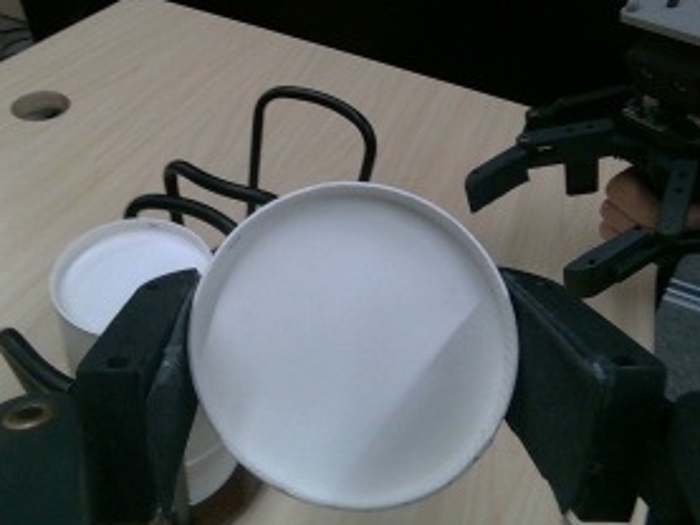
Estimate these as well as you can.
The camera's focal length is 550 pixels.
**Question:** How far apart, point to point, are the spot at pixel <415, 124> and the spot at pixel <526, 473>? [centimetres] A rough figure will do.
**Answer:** About 32 cm apart.

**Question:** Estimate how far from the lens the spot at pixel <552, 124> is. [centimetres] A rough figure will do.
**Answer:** Estimated at 33 cm.

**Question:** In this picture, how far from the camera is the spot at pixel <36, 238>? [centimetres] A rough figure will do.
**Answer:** The spot at pixel <36, 238> sits about 35 cm away.

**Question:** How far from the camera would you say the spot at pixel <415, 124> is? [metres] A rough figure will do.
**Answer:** It's roughly 0.51 m from the lens.

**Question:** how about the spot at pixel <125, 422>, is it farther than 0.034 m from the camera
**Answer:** yep

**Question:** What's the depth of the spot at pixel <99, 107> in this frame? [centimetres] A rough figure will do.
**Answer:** About 46 cm.

